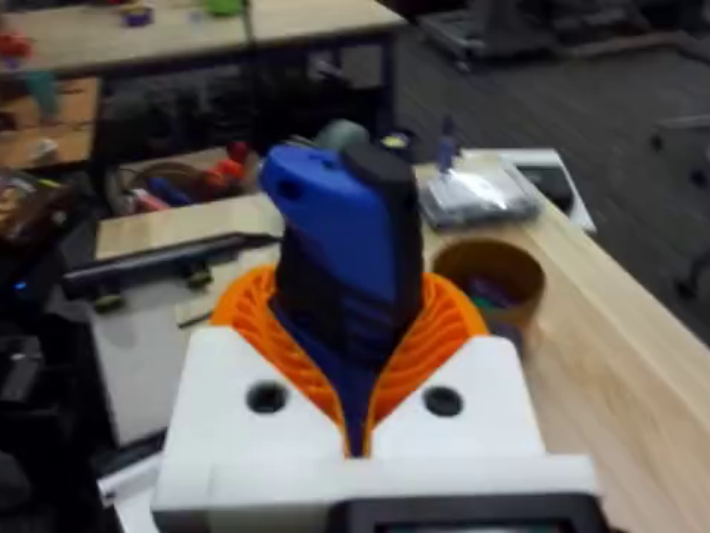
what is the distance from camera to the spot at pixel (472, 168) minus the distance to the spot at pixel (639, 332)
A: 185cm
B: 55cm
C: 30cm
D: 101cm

C

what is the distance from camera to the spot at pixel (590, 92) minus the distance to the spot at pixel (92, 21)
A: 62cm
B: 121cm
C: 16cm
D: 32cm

B

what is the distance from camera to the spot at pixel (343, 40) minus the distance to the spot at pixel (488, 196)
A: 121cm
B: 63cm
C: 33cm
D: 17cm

A

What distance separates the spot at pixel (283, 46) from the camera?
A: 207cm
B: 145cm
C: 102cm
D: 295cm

A

